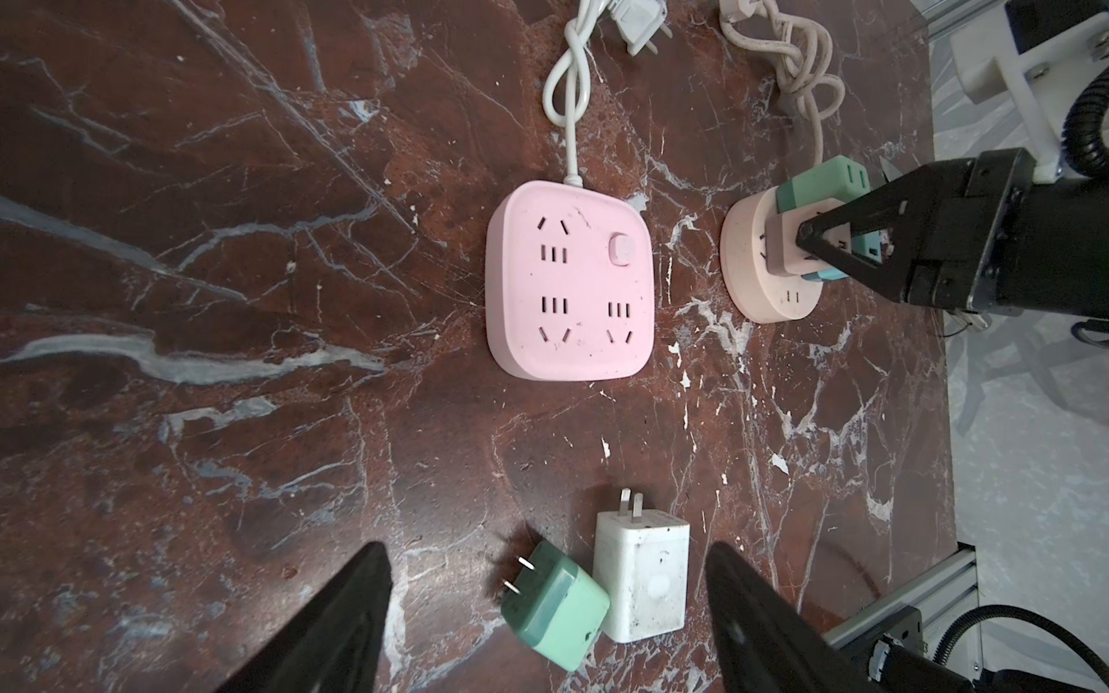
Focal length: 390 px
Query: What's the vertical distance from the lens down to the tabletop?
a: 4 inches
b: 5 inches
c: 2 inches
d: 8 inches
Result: d: 8 inches
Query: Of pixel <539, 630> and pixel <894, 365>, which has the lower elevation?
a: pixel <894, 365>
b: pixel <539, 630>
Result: a: pixel <894, 365>
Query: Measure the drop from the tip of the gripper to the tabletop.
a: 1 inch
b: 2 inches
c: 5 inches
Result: c: 5 inches
